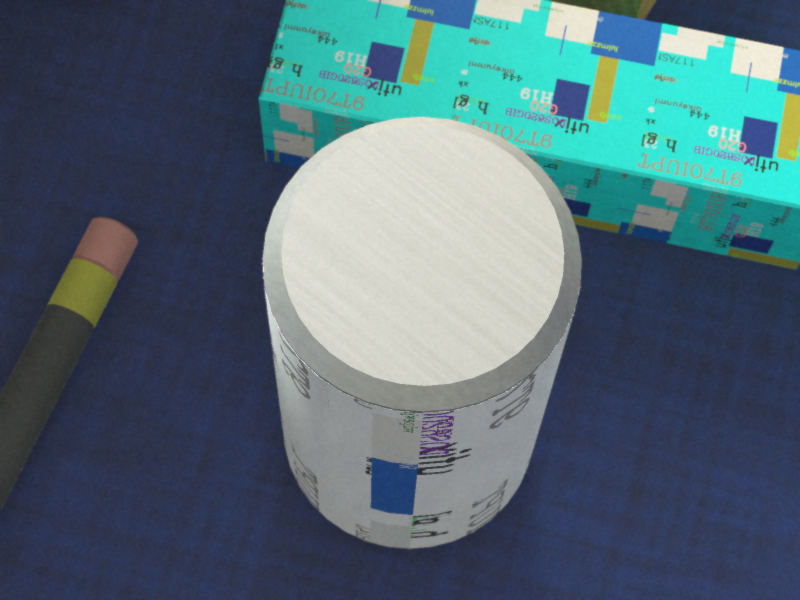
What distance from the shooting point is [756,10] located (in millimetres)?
538

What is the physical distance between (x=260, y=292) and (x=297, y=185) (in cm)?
12.4

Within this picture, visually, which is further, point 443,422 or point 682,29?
point 682,29

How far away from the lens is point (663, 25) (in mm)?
491

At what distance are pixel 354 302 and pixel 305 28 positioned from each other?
5.50 inches

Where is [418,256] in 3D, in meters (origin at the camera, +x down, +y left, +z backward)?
(-0.009, -0.004, -0.375)

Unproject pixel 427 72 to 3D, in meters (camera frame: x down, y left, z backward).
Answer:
(-0.060, -0.007, -0.485)

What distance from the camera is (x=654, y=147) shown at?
478mm

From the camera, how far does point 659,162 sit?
0.476 metres

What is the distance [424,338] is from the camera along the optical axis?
0.368 m

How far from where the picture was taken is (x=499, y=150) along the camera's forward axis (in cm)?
38.4

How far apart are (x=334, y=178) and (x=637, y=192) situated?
0.129 metres

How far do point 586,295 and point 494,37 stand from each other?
7.5cm

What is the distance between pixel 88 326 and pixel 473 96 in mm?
119

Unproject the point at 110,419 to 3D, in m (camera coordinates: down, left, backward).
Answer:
(0.032, 0.077, -0.488)

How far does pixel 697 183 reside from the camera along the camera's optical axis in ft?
1.556

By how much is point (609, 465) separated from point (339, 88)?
12.3cm

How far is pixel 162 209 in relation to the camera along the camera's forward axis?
51.1 centimetres

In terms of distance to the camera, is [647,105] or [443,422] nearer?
[443,422]

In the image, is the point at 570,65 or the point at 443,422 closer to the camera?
the point at 443,422

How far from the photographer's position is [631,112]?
48.1 cm
